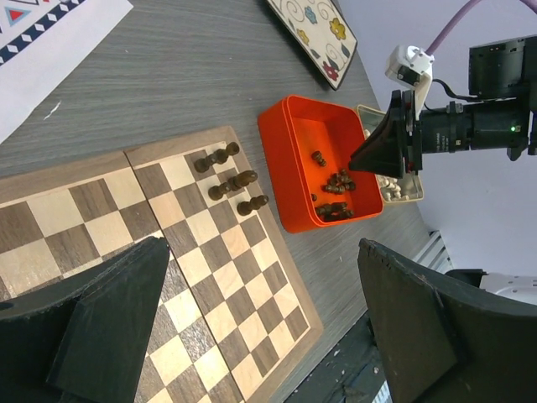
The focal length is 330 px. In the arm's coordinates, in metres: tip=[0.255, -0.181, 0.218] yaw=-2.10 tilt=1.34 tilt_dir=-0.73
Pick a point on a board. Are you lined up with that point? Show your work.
Board: at (237, 322)
Going straight down, the gripper lands at: (116, 290)
Offset right in the image ≈ 0.117 m
Offset up in the image ≈ -0.025 m
Image right, in the arm's axes = (cos(yaw), sin(yaw)) = (cos(-2.10), sin(-2.10)) = (-0.505, -0.863)
Image up, in the arm's axes = (-sin(yaw), cos(yaw)) = (0.863, -0.505)
Move = offset right × image right + offset up × image up = 0.117 × (-0.505, -0.863) + (-0.025) × (0.863, -0.505) = (-0.081, -0.088) m
Goal = tip + move = (0.255, -0.181) + (-0.081, -0.088) = (0.174, -0.269) m
Length of the move = √((-0.081)² + (-0.088)²) = 0.120 m
Lined up (within 0.02 m)? 0.120 ≥ 0.02, so no
